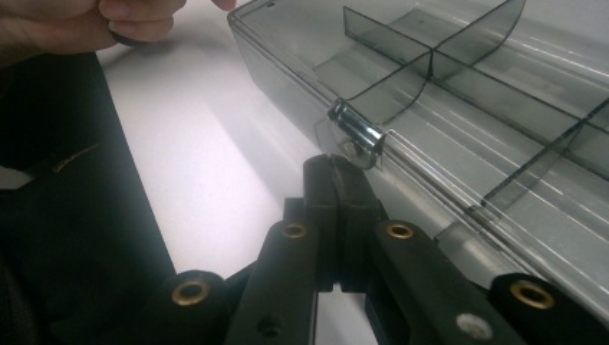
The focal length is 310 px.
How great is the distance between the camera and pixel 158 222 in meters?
0.14

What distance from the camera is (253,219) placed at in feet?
0.42

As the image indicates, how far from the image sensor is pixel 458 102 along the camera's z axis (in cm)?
14.3

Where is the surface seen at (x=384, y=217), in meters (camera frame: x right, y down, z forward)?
(0.021, 0.012, 0.080)

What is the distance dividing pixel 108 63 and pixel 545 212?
0.28m

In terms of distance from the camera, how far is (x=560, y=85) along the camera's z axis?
13.6 cm

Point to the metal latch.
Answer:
(358, 132)

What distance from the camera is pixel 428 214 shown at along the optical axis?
0.11 meters

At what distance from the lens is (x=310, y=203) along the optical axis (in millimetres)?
80

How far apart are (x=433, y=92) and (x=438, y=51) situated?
0.02m

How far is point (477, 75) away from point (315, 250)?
0.13 metres

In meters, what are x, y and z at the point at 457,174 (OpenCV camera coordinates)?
(0.060, 0.001, 0.121)

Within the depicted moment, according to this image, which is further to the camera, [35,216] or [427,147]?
[35,216]

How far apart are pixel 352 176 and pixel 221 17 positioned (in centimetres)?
20.8

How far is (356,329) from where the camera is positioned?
0.10 metres

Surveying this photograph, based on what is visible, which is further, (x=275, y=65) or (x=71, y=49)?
(x=71, y=49)

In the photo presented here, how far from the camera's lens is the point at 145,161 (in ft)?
0.54

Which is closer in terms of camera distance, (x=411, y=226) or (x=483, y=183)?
(x=411, y=226)
